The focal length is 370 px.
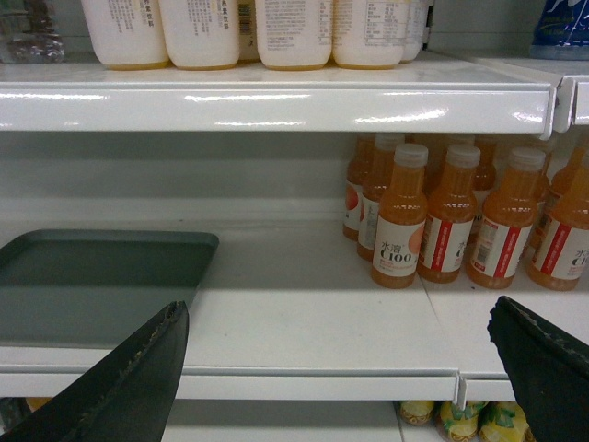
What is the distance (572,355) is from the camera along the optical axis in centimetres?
7.7

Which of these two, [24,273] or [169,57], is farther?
[24,273]

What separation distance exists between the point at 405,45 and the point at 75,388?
0.355 metres

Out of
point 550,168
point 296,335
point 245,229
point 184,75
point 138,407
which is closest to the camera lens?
point 138,407

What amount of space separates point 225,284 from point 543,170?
0.455 m

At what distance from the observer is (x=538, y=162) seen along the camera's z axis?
45.2 centimetres

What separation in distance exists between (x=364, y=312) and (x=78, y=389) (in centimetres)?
43.8

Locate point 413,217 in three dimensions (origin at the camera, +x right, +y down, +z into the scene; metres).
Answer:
(0.143, -0.013, 0.471)

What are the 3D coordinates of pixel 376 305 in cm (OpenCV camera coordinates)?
(10.1, 10.3, 49.3)

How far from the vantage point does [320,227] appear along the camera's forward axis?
0.667 metres

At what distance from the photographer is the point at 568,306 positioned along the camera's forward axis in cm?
49.8

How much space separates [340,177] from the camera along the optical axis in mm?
652

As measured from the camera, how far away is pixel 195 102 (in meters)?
0.247

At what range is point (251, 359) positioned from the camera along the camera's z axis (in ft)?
1.348

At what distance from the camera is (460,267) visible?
1.822 ft

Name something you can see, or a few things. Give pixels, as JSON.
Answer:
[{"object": "tray", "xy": [91, 277]}]

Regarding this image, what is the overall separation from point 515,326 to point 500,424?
0.581 metres

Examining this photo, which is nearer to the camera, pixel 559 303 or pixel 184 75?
pixel 184 75
